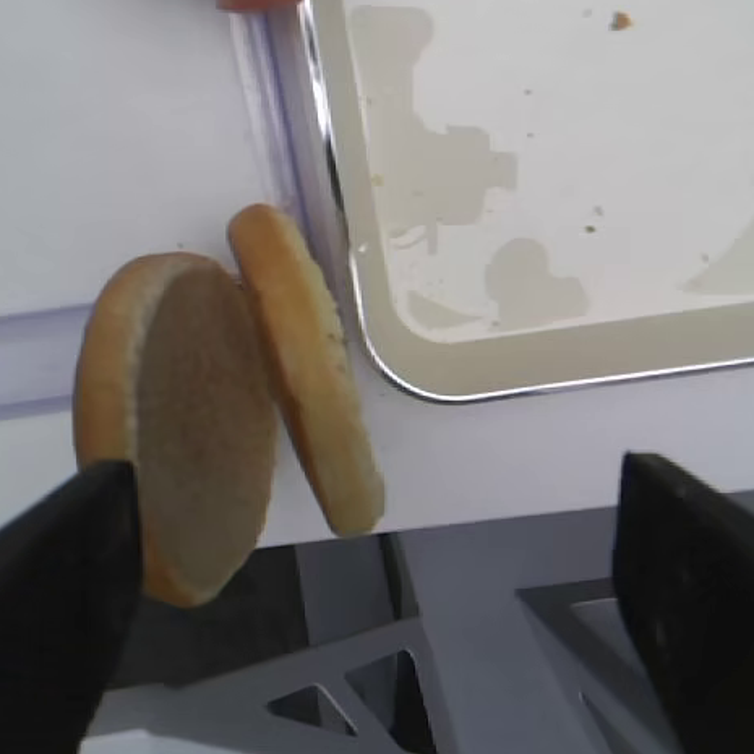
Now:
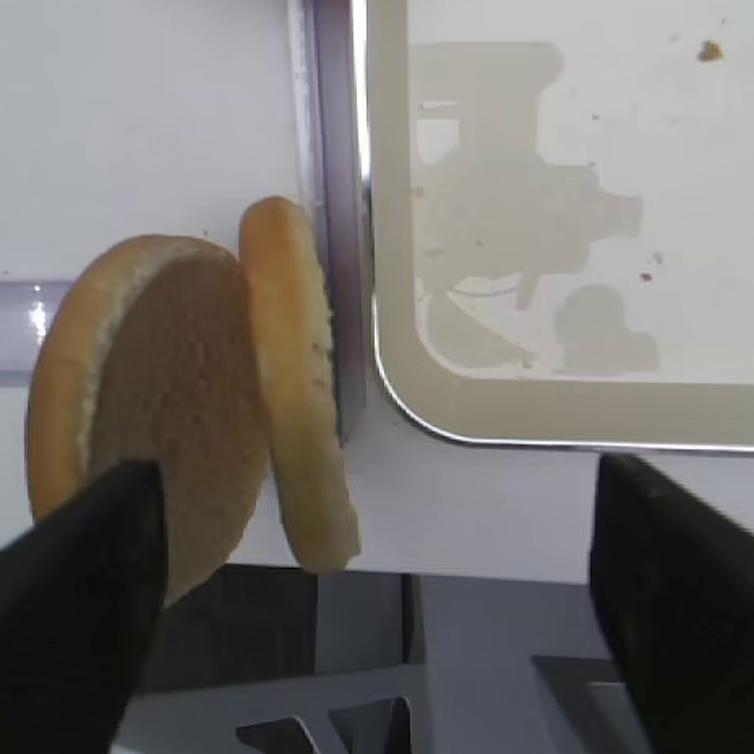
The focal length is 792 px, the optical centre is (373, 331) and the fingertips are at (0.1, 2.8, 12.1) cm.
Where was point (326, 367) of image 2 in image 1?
[343, 353]
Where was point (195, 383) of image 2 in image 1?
[205, 386]
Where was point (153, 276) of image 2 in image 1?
[162, 294]
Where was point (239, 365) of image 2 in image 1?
[236, 364]
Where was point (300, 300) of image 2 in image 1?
[309, 297]
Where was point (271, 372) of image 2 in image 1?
[296, 365]
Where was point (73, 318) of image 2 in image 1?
[101, 344]
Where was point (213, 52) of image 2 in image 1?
[164, 75]
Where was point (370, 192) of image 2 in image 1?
[338, 185]
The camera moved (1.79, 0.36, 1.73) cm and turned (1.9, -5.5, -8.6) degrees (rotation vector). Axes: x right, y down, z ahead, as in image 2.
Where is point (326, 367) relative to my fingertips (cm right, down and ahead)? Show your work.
In image 1: (343, 353)
Lens distortion: small
With the camera's turn undone = (343, 353) rotated by (-1.9, 5.5, 8.6) degrees = (414, 380)
Shift in x = 414 − 326 = 88 px
Pixels from centre = 414 − 373 = 41 px
Depth = (focal length × move right − pixels from centre × move ahead) / shift = (792 × 1.79 − 41 × 1.73) / 88 = (1417.68 − 70.93) / 88 = 1346.75 / 88 = 15.3 cm
Right of the camera = (x − centre x) × depth / focal length = (326 − 373) × 15.3 / 792 = -0.9 cm
Down from the camera = (y − centre y) × depth / focal length = (367 − 331) × 15.3 / 792 = 0.7 cm
From the fingertips = (right, down, depth) − fingertips = (-0.9, 0.7, 15.3) − (0.1, 2.8, 12.1) = (-1.0, -2.1, 3.2) cm
If I closed now, would that point be between the fingertips? no
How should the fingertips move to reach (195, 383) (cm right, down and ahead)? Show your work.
In image 1: (205, 386)
Lens distortion: small
With the camera's turn undone = (205, 386) rotated by (-1.9, 5.5, 8.6) degrees = (274, 392)
Shift in x = 274 − 195 = 79 px
Pixels from centre = 274 − 373 = -99 px
Depth = (focal length × move right − pixels from centre × move ahead) / shift = (792 × 1.79 − (-99) × 1.73) / 79 = (1417.68 − (-171.27)) / 79 = 1588.95 / 79 = 20.1 cm
Right of the camera = (x − centre x) × depth / focal length = (195 − 373) × 20.1 / 792 = -4.5 cm
Down from the camera = (y − centre y) × depth / focal length = (383 − 331) × 20.1 / 792 = 1.3 cm
From the fingertips = (right, down, depth) − fingertips = (-4.5, 1.3, 20.1) − (0.1, 2.8, 12.1) = (-4.6, -1.5, 8.0) cm
If I closed now, would that point be between the fingertips? no
